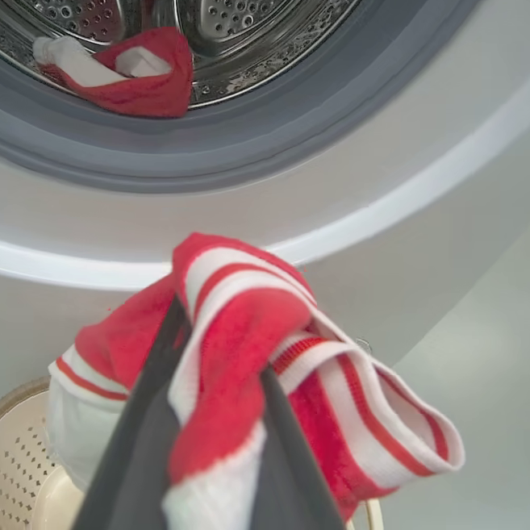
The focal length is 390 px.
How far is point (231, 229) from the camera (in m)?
0.273
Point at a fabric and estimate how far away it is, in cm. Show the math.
Position in the image: (147, 95)
Opposite edges: (58, 81), (192, 70)
Span in pixels = √((192 - 58)² + (81 - 70)²) = 134 px
Actual span ≈ 8.6 cm
Depth = focal length × actual span / span in pixels = 390 × 8.6 / 134 = 25.0 cm
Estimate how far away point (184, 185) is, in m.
0.239
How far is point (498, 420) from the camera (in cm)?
49.5
